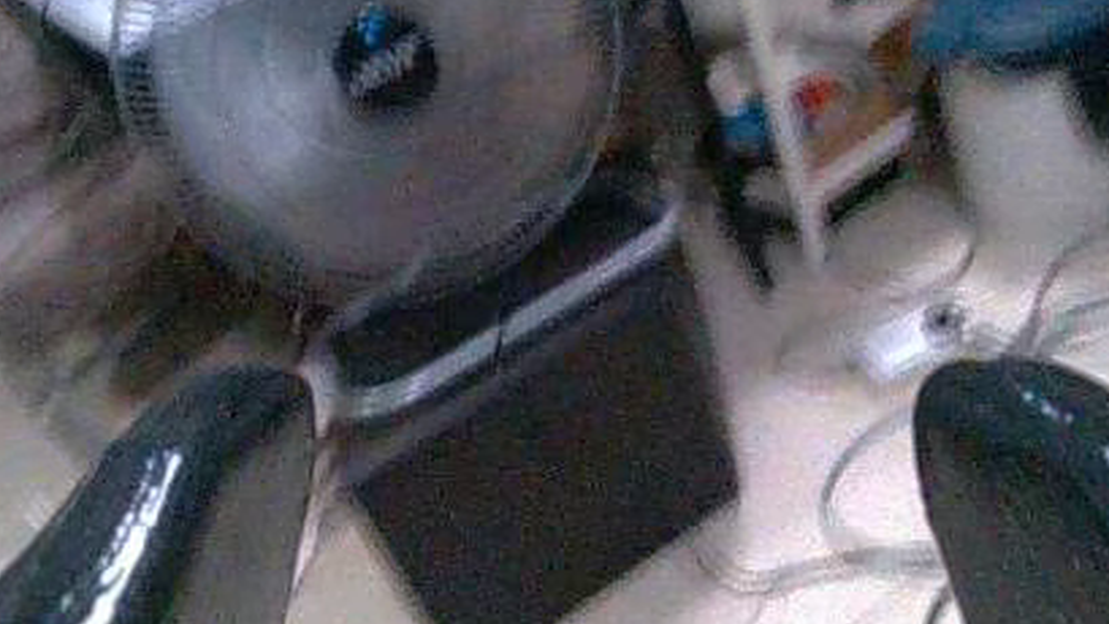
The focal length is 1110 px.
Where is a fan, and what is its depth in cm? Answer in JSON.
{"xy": [367, 44], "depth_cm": 92.1}
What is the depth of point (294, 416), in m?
0.098
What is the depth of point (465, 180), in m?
1.005
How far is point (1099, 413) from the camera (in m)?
0.084
